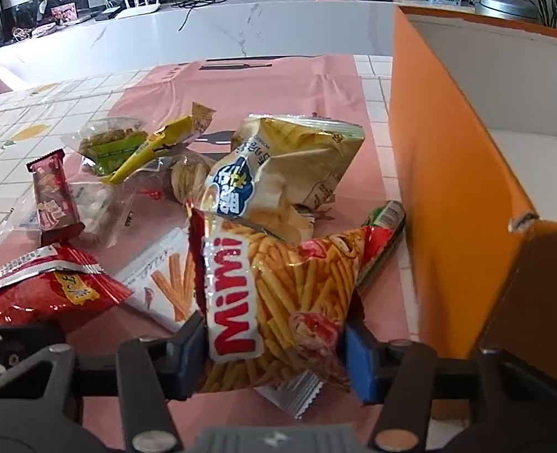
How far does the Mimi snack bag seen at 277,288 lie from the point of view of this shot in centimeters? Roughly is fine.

13 cm

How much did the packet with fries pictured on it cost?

I can't tell what it cost from the photo.

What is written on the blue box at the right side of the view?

The box on the right is orange, not blue, and no writing can be seen on it.

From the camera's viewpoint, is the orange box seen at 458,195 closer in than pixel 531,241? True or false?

false

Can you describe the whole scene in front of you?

Several colourful snack packets are piled on a table with a pinkish strip over a white grid-patterned surface. A packet marked 'Mimi' is at the front between the gripper's fingers, and an open orange box with a pale inside stands on the right.

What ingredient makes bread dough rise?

Yeast

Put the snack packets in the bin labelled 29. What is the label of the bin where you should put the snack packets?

29

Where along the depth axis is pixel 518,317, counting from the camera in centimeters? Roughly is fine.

11 cm

